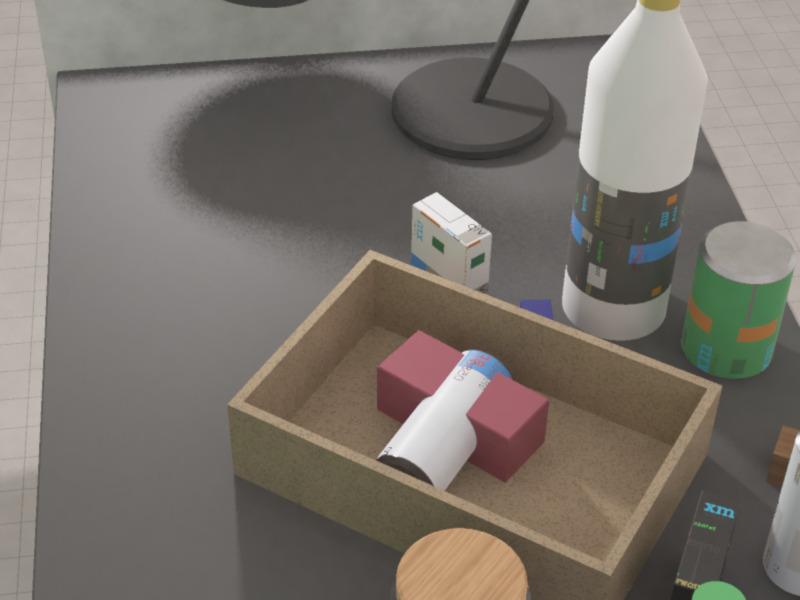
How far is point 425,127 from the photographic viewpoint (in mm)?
1432

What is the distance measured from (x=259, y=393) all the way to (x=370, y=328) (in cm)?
17.0

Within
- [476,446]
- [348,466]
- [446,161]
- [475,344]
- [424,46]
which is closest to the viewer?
[348,466]

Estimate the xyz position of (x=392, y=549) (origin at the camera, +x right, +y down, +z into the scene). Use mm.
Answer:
(-5, 179, 1079)

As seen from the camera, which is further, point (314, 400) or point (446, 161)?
point (446, 161)

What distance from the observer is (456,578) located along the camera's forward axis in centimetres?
92.9

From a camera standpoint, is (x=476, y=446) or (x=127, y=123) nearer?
(x=476, y=446)

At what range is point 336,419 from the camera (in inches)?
46.02

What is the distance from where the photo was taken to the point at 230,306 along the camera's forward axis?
1268 millimetres

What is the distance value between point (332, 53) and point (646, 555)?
700 mm

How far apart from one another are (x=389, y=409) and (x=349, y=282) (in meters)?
0.104

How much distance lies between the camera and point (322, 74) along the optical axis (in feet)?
5.014

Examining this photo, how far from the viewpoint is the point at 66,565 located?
3.493 ft

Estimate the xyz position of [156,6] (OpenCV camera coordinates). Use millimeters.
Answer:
(-242, -291, 1493)

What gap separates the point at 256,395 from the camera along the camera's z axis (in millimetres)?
1098

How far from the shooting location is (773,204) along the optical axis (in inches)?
92.70

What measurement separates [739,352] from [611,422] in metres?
0.117
